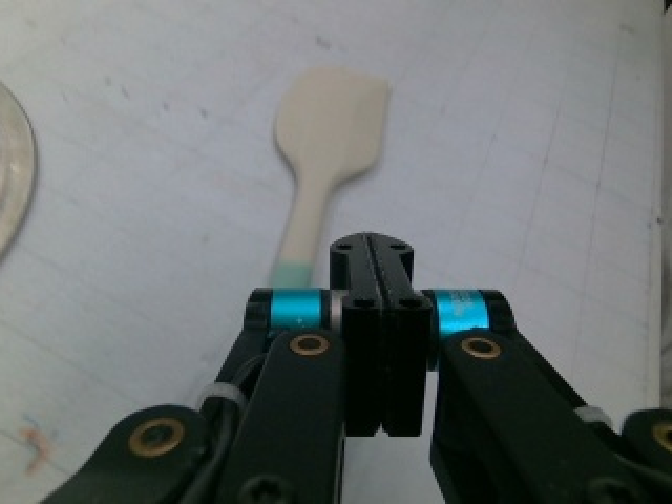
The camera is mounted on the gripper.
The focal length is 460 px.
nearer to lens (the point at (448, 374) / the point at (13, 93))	The point at (448, 374).
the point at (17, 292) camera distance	12.1 centimetres.
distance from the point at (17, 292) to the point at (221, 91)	10.4 centimetres.
